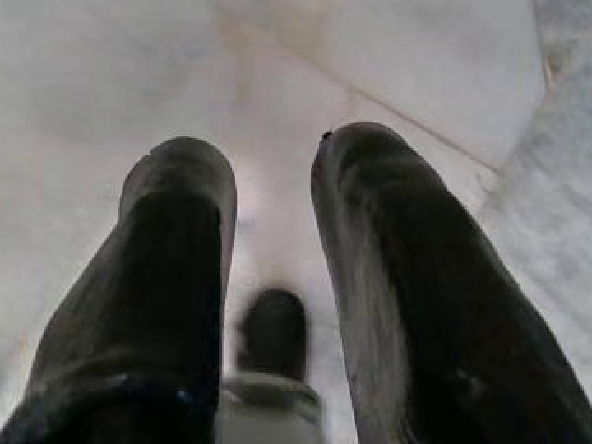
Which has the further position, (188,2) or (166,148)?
(188,2)

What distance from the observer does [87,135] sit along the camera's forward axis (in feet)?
2.118

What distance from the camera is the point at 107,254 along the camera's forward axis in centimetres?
8.6

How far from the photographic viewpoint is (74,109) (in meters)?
0.645

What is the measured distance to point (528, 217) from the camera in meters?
0.669

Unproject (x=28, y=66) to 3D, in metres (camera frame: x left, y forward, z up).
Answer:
(0.263, 0.645, 0.153)

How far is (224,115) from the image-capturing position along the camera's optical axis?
0.652 meters

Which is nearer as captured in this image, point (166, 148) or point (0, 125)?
point (166, 148)

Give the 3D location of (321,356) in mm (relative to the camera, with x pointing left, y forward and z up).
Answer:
(-24, 654, -130)

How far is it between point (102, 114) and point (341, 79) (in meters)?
0.235

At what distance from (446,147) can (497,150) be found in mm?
50

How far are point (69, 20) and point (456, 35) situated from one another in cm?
37.8

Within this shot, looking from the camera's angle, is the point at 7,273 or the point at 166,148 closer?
the point at 166,148

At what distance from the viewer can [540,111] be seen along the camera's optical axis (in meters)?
0.670

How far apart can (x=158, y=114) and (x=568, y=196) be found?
407mm

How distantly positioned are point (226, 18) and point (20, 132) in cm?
23.0

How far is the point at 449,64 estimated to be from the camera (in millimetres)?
665

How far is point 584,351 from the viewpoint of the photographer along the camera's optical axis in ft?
2.212

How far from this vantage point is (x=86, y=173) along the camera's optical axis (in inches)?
25.38

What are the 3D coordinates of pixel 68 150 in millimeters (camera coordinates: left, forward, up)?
(223, 644, 70)

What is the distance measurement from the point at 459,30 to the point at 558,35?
97 mm
